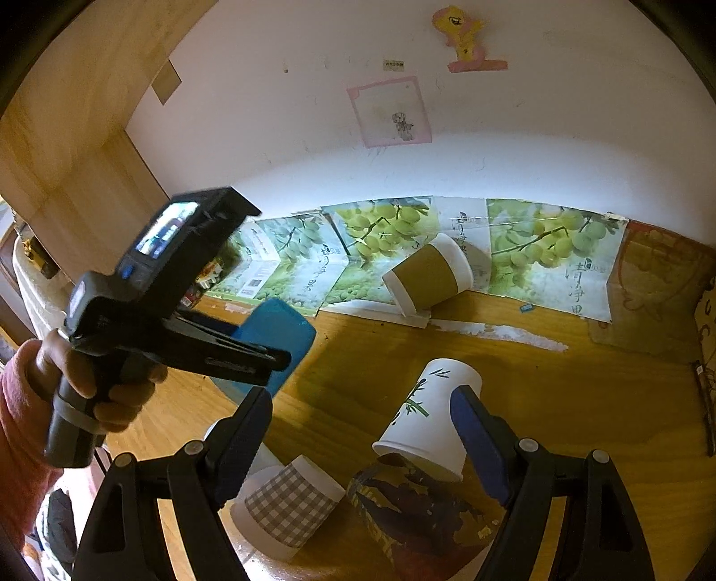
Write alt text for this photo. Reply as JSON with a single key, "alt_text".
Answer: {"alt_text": "Wrist-camera view of paper cups scattered on a wooden surface, with a hand holding a black gripper device on the left."}
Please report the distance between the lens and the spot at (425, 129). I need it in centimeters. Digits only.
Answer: 21.0
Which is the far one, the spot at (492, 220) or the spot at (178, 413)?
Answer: spot at (178, 413)
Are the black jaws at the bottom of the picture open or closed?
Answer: Open
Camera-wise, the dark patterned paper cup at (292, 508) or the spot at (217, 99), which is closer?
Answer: dark patterned paper cup at (292, 508)
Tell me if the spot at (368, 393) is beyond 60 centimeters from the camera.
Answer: nope
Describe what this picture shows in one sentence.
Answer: Several paper cups lie on a wooden surface against a white wall lined with fruit-printed paper, while a hand on the left holds a black handheld gripper with a small lit screen.
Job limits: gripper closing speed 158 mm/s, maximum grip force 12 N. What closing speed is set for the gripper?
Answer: 158 mm/s
